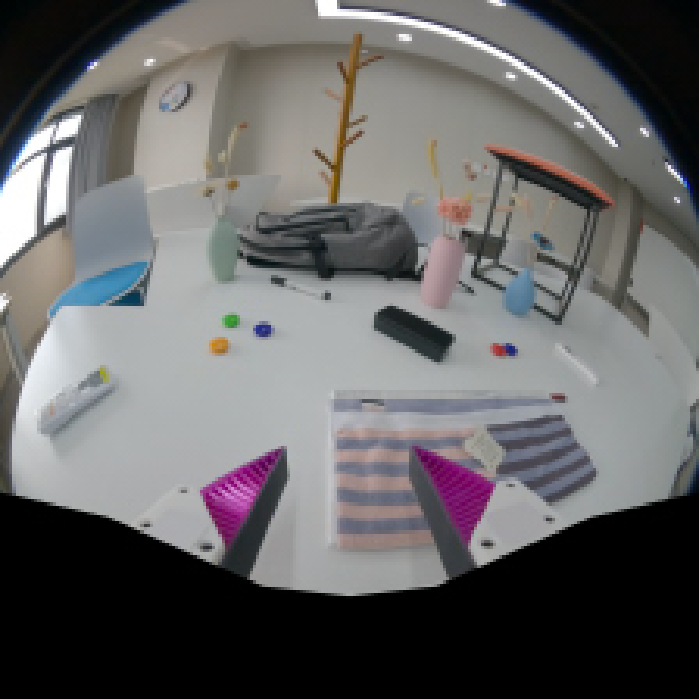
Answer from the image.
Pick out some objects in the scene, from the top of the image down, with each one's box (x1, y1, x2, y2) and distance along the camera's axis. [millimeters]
wooden coat rack: [312, 34, 384, 203], 1015 mm
gray backpack: [240, 203, 418, 278], 598 mm
green vase: [206, 218, 240, 281], 501 mm
pink vase: [421, 234, 465, 309], 500 mm
blue vase: [506, 268, 534, 315], 587 mm
black rectangular case: [374, 306, 456, 362], 425 mm
small colored magnet: [253, 321, 271, 337], 400 mm
striped zipper pouch: [331, 390, 596, 549], 267 mm

